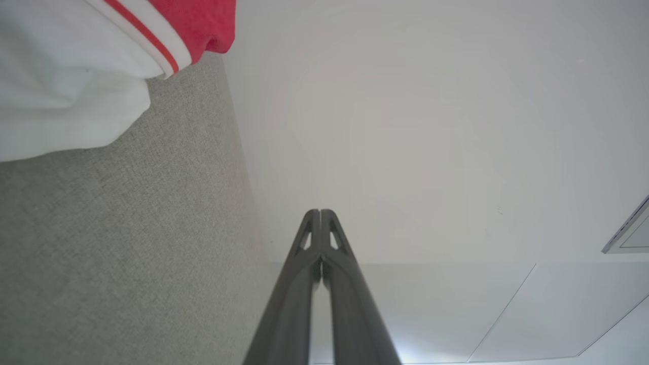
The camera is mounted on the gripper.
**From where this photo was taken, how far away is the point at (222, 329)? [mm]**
281 millimeters.

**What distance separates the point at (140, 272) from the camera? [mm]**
164 millimeters.

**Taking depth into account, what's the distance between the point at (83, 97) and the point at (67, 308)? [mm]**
107 millimeters.

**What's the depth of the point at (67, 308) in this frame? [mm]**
118 millimeters.

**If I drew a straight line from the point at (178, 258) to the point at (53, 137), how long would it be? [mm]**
129 millimeters.

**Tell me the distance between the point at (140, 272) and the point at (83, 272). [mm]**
40 millimeters.

